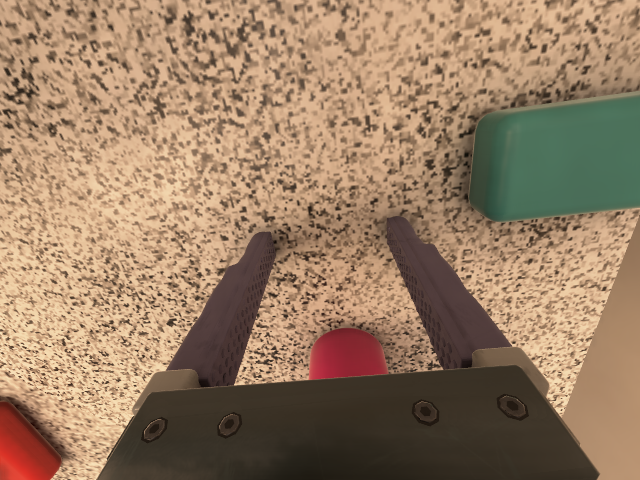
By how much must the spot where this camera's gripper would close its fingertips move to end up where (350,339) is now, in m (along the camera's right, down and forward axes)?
(0.015, 0.068, 0.017)

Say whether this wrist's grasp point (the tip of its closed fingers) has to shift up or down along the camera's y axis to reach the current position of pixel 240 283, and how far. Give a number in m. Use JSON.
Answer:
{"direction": "down", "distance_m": 0.020}

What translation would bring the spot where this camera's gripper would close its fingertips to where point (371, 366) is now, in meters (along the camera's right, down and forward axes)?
(0.026, 0.078, 0.002)

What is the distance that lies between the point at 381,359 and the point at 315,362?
4.3 centimetres

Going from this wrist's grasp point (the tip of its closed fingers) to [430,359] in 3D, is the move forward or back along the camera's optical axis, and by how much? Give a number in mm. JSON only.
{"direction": "forward", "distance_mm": 43}

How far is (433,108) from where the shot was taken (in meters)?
0.137

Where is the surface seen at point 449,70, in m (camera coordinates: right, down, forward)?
(0.060, -0.079, 0.130)

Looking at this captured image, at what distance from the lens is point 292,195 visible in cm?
15.8

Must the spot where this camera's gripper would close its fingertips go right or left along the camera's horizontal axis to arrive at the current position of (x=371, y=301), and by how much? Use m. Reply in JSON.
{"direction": "right", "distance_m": 0.029}

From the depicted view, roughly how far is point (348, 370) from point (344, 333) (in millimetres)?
30

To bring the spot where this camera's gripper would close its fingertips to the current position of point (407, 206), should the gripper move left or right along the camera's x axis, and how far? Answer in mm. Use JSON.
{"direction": "right", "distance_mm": 44}

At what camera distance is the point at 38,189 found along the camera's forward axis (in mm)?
160

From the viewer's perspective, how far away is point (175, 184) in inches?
6.18

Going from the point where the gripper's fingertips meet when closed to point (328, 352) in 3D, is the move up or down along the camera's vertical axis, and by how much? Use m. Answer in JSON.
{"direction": "down", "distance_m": 0.074}

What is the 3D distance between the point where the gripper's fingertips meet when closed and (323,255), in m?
0.013

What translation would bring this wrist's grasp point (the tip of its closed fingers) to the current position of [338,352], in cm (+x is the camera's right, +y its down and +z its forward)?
(0.6, 7.3, 0.9)

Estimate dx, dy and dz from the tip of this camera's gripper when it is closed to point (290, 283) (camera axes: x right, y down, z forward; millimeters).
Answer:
(-25, 30, 16)

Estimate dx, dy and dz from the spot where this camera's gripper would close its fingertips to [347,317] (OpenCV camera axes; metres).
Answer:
(0.014, 0.056, 0.027)

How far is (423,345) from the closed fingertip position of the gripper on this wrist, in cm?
11.2

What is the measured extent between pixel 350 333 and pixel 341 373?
3.2 cm
